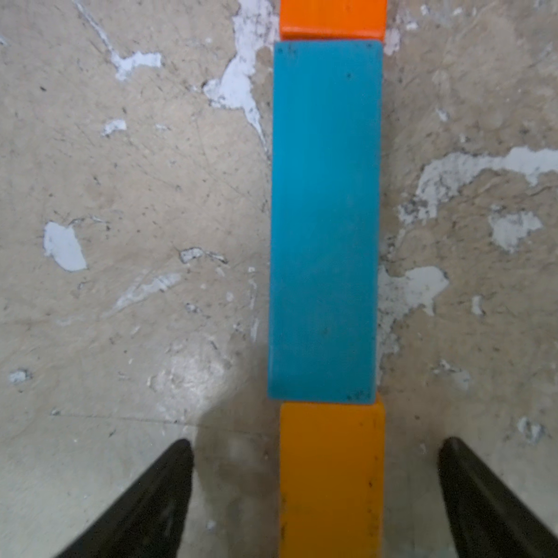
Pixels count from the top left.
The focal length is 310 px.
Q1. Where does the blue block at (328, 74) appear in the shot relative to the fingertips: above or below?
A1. Above.

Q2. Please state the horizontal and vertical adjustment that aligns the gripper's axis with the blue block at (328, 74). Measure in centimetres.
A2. Right: 0.3 cm, up: 9.6 cm.

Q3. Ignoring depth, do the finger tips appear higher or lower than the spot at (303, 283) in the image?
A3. Lower.

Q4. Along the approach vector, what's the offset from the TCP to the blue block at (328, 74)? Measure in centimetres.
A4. 3.5 cm.

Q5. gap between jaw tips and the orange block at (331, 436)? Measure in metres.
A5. 0.014 m.

